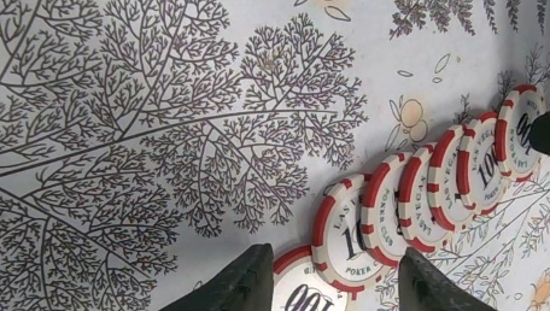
The depth of point (518,89) exceeds that of point (31,42) by 7.6 centimeters.
The depth of the end chip seen at (309,307) is 16.6 centimeters.
Point (31,42) and the end chip seen at (309,307) sit about 10.7 centimeters from each other.
In camera coordinates, point (312,310) has a depth of 16.7 centimeters.
When point (100,105) and point (427,183) are compared by camera distance, the farther is point (427,183).
The camera is separated from point (216,48) by 14.1 centimeters.
A string stretched from point (312,310) to point (518,89) would measure 11.8 centimeters.
The distance separating point (427,183) and point (216,48) is roughly 8.4 centimeters.
